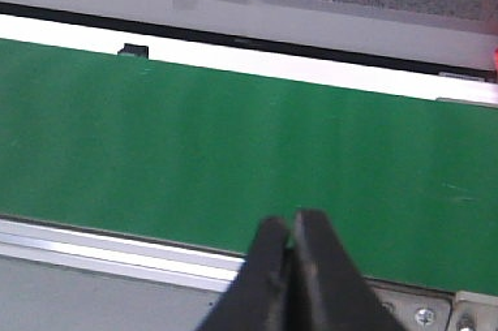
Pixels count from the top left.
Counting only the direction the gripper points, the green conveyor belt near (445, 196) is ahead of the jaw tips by 16.5 cm.
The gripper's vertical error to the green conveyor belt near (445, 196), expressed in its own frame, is 8.0 cm down.
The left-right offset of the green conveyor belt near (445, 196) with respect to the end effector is 6.9 cm right.
